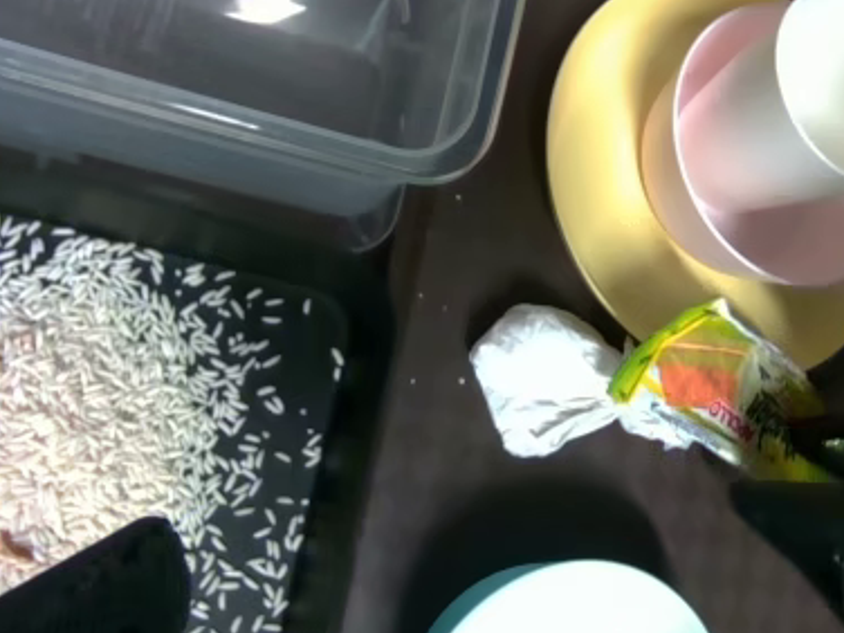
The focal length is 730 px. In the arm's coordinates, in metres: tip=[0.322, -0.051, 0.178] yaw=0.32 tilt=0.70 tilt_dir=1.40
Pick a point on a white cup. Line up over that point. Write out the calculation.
White cup: at (811, 124)
Going straight down, the gripper lands at: (319, 458)
Offset right in the image ≈ 0.149 m
Offset up in the image ≈ 0.116 m
Image right, in the arm's axes = (cos(yaw), sin(yaw)) = (cos(0.32), sin(0.32)) = (0.949, 0.315)
Image up, in the arm's axes = (-sin(yaw), cos(yaw)) = (-0.315, 0.949)
Move = offset right · image right + offset up · image up = 0.149 · (0.949, 0.315) + 0.116 · (-0.315, 0.949) = (0.105, 0.157) m
Target = tip + move = (0.322, -0.051) + (0.105, 0.157) = (0.427, 0.106) m
Length of the move = √(0.105² + 0.157²) = 0.189 m
Lined up before the move (within 0.02 m)? 0.189 ≥ 0.02, so no
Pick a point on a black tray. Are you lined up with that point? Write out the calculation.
Black tray: at (129, 207)
Going straight down, the gripper lands at: (319, 458)
Offset right in the image ≈ -0.068 m
Offset up in the image ≈ 0.085 m
Image right, in the arm's axes = (cos(yaw), sin(yaw)) = (cos(0.32), sin(0.32)) = (0.949, 0.315)
Image up, in the arm's axes = (-sin(yaw), cos(yaw)) = (-0.315, 0.949)
Move = offset right · image right + offset up · image up = -0.068 · (0.949, 0.315) + 0.085 · (-0.315, 0.949) = (-0.091, 0.059) m
Target = tip + move = (0.322, -0.051) + (-0.091, 0.059) = (0.231, 0.008) m
Length of the move = √((-0.091)² + 0.059²) = 0.108 m
Lined up (within 0.02 m)? 0.108 ≥ 0.02, so no
